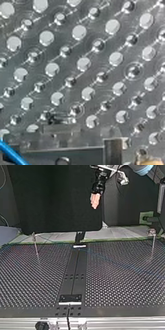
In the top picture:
**Question:** Which is more close to camera, the small metal holder @ (x=79, y=153) or the surface at (x=103, y=104)?
**Answer:** the small metal holder @ (x=79, y=153)

**Question:** Tell me the distance from the viewpoint to the surface at (x=4, y=87).
**Answer:** 0.25 metres

**Question:** is the camera less than 0.15 metres away from the surface at (x=48, y=103)
**Answer:** nope

**Question:** What distance is the surface at (x=99, y=85) from the camera at?
**Answer:** 0.25 metres

**Question:** Using depth, how far is the surface at (x=99, y=85) from the small metal holder @ (x=79, y=153)?
**Answer:** 0.12 metres

**Question:** For this image, determine the depth of the surface at (x=131, y=82).
**Answer:** 0.25 metres

**Question:** From the camera, how far is the surface at (x=135, y=52)?
**Answer:** 0.25 metres

